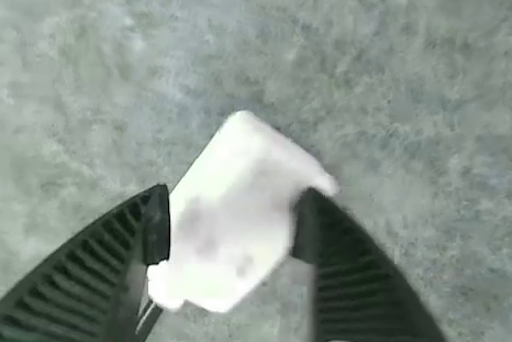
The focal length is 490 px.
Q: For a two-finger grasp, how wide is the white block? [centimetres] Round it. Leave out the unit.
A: 4
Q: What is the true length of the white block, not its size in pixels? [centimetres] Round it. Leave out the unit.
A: 7
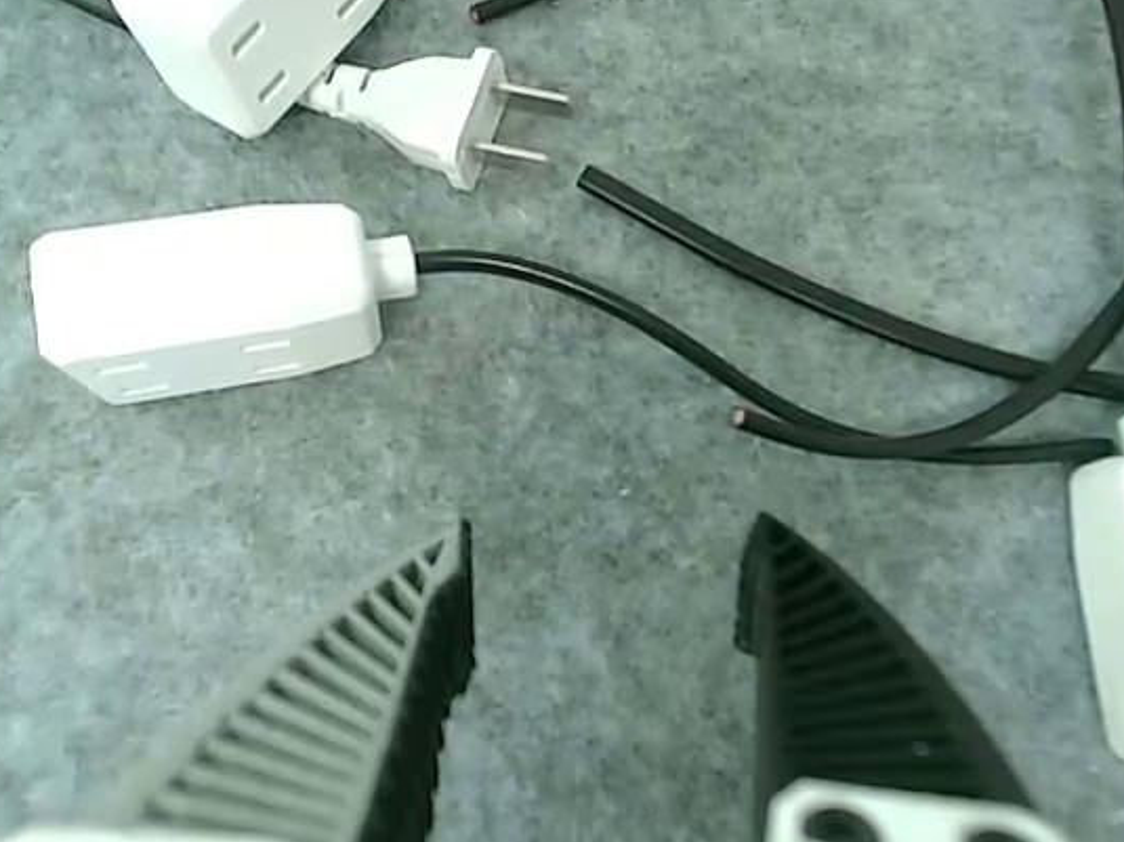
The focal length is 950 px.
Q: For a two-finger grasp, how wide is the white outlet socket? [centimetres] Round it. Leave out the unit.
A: 3
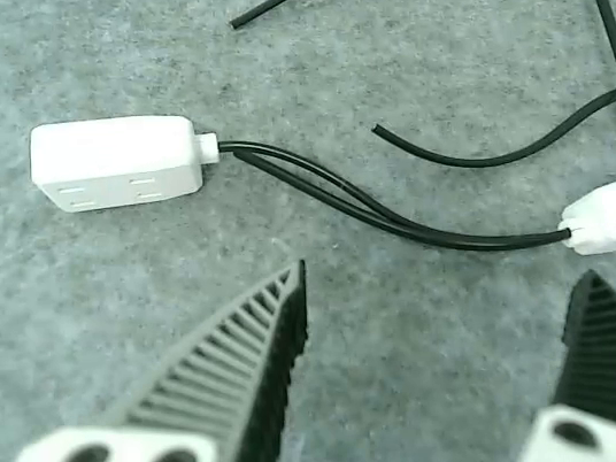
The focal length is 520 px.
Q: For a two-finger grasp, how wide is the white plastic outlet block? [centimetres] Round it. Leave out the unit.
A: 3
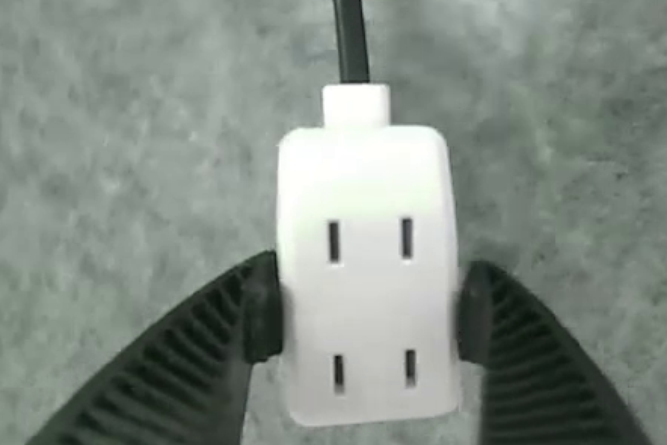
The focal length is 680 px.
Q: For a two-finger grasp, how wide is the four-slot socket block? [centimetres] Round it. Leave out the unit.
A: 3
